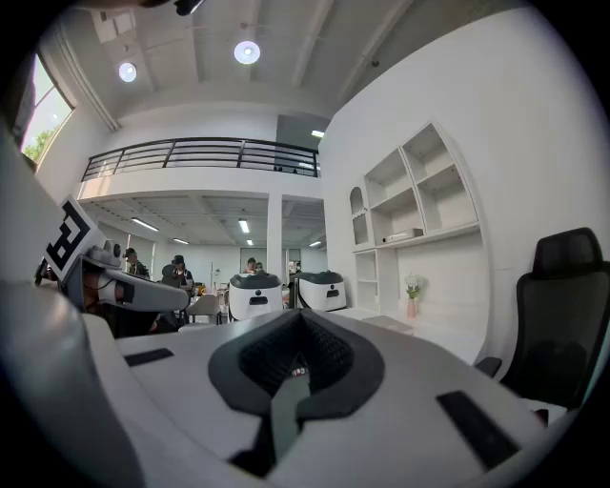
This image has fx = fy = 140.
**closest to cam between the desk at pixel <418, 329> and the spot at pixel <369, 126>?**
The desk at pixel <418, 329>.

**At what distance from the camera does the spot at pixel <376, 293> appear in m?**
1.3 meters.

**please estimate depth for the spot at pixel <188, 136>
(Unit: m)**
2.3 meters.

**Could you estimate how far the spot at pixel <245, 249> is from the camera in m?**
5.5 meters.

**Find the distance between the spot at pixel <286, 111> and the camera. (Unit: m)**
3.1 meters.

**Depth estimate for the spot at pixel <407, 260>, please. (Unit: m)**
1.0 meters.

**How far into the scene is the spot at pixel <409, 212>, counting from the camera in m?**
1.0 meters.

